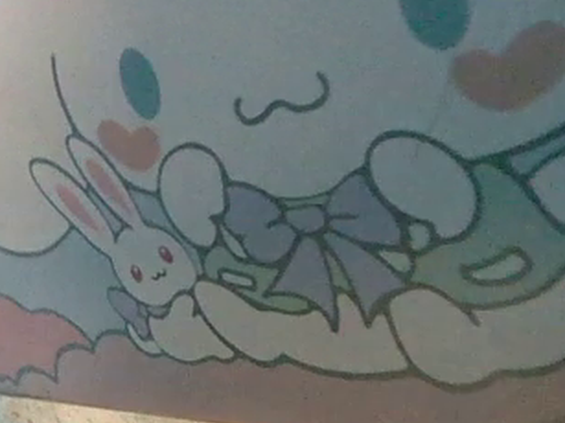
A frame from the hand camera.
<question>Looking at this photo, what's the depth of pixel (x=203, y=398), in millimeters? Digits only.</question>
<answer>98</answer>
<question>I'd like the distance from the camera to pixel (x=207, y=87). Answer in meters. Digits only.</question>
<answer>0.075</answer>
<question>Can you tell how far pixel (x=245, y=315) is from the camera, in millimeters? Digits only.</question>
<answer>87</answer>
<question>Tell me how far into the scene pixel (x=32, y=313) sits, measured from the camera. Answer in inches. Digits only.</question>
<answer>4.2</answer>
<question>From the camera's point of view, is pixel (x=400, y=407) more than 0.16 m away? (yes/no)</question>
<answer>no</answer>
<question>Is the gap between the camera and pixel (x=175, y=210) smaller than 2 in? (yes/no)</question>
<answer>no</answer>
